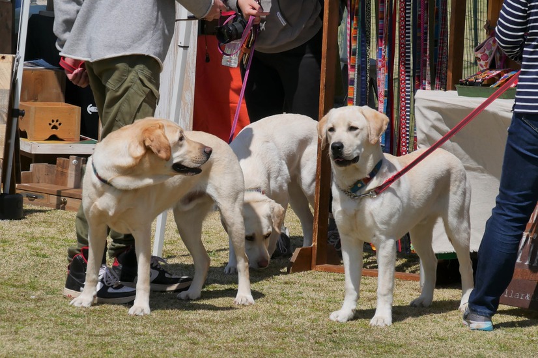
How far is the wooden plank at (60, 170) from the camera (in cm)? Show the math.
Edges: (63, 157), (60, 185)
Physical size ≈ 28.2 cm
Size in the image = √((63 − 60)² + (185 − 157)²) = 28 px
Focal length ≈ 1450 px
Distance from the camera = focal length × physical size ÷ size in the image = 1450 × 28.2 ÷ 28 = 1460.4 cm
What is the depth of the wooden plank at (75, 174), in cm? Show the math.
Edges: (77, 156), (73, 188)
Physical size ≈ 32.3 cm
Size in the image = √((77 − 73)² + (188 − 156)²) = 32 px
Distance from the camera = focal length × physical size ÷ size in the image = 1450 × 32.3 ÷ 32 = 1463.6 cm
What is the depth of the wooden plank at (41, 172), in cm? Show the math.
Edges: (23, 182), (55, 165)
Physical size ≈ 37.2 cm
Size in the image = √((55 − 23)² + (182 − 165)²) = 36 px
Distance from the camera = focal length × physical size ÷ size in the image = 1450 × 37.2 ÷ 36 = 1498.3 cm
